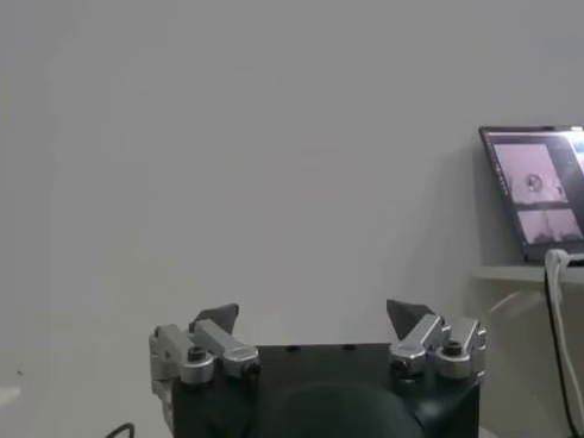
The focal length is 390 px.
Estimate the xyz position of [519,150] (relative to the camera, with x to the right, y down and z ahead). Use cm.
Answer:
(38.4, -11.5, 64.9)

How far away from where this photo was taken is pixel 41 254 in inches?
22.17

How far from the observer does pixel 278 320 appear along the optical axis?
594 mm

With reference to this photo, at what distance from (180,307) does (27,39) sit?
45.1 cm

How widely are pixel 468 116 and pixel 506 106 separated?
0.08 metres

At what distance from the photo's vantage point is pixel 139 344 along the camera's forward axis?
1.857 ft

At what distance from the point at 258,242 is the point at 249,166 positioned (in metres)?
0.12

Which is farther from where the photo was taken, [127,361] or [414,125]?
[414,125]

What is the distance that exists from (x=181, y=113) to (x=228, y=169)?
0.11m

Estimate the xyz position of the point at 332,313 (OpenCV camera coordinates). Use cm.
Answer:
(6.3, 14.6, 60.3)

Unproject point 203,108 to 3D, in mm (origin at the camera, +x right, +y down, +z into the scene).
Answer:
(-134, -168, 605)

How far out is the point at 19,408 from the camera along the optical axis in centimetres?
53.9

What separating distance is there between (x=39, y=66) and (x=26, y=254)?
275mm

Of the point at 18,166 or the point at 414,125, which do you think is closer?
the point at 18,166

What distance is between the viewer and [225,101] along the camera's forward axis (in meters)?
0.61

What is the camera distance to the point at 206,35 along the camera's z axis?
615 millimetres

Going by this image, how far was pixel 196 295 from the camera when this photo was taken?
58.2 centimetres

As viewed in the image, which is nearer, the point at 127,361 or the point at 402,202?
the point at 127,361

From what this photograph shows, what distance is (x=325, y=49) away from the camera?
25.25 inches

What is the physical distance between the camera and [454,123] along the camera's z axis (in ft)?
2.19

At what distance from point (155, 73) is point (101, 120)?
107 mm
